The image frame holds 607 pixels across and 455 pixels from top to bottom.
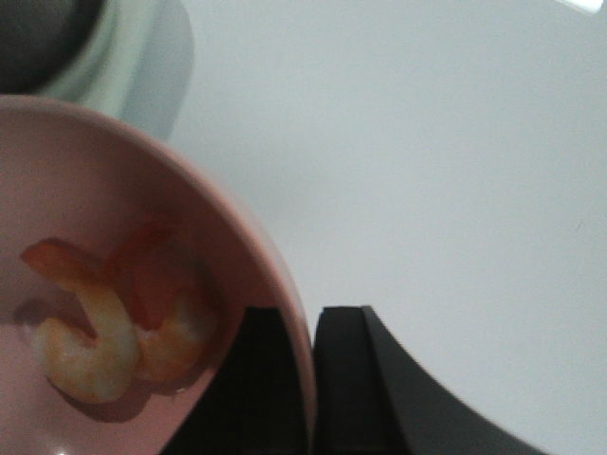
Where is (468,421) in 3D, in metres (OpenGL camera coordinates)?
(0.025, -0.031, -0.071)

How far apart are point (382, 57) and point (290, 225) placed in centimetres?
13.4

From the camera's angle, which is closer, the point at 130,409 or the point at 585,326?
the point at 130,409

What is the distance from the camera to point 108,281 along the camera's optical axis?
160 mm

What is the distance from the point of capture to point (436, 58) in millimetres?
331

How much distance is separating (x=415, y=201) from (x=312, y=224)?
0.241 feet

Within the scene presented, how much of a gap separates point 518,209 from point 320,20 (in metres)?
0.189

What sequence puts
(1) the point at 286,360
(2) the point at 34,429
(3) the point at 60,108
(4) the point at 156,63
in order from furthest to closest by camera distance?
(4) the point at 156,63, (2) the point at 34,429, (3) the point at 60,108, (1) the point at 286,360

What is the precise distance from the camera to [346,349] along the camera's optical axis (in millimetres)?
94

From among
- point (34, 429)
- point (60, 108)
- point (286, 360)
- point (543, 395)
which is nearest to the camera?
point (286, 360)

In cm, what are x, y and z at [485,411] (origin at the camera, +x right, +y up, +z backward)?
(12.0, -12.7, -30.8)

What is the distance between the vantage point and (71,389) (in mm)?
158

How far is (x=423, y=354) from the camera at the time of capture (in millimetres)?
304

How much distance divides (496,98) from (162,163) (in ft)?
0.905

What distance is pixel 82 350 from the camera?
15.9 cm

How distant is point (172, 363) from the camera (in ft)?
0.533

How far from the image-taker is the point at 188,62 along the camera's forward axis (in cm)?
29.6

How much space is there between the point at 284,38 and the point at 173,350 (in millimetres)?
224

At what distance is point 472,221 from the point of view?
322mm

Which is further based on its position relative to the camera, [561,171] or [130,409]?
[561,171]

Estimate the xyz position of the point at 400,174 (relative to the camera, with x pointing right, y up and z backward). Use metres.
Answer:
(0.068, 0.028, -0.316)

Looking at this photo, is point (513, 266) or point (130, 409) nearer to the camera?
point (130, 409)

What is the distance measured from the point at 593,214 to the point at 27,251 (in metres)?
0.355
